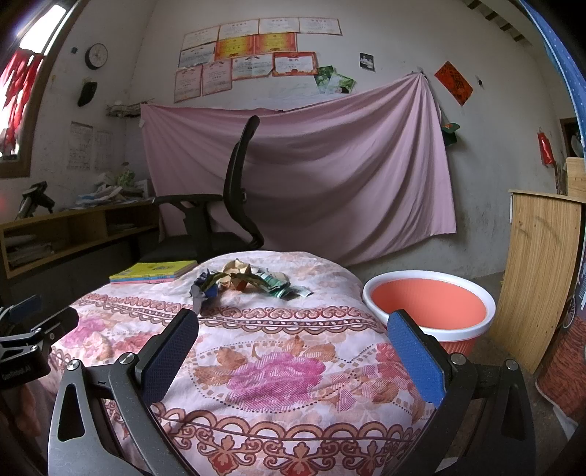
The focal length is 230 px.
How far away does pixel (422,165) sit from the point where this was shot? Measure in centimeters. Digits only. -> 115.3
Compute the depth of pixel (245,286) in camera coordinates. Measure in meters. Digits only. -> 0.361
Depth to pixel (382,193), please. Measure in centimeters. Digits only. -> 119.5
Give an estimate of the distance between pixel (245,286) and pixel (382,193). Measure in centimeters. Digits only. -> 108.9
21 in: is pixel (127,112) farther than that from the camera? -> yes
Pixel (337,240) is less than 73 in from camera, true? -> yes
